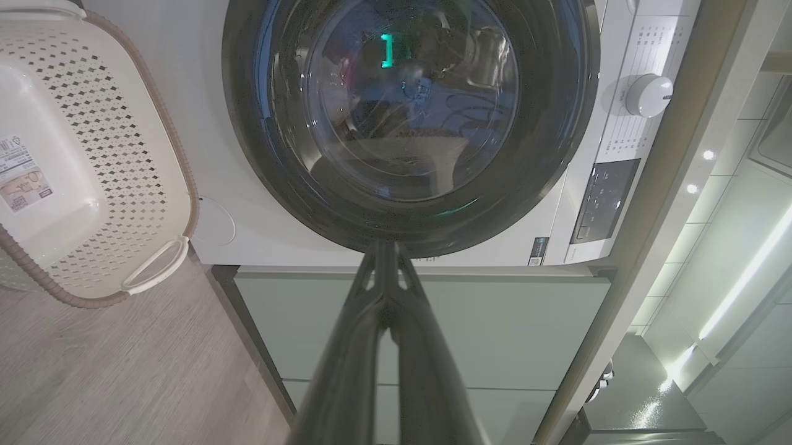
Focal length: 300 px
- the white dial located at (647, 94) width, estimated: 6 cm
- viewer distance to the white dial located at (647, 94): 39 cm
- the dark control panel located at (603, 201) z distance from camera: 50 cm
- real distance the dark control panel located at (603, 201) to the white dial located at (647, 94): 18 cm
